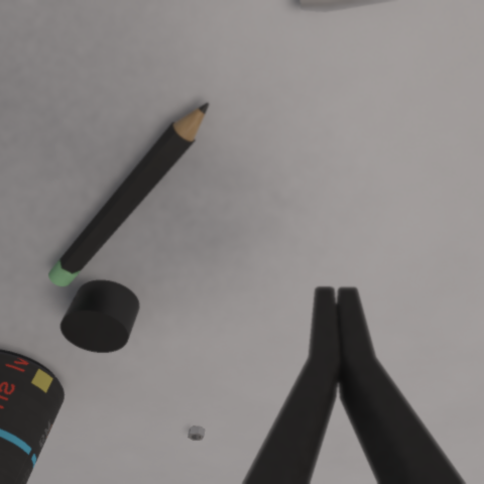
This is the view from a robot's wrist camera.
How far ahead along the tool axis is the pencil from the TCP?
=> 1.9 inches
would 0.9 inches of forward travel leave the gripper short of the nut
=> yes
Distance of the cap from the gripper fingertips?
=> 4.4 inches
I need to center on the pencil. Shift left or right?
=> left
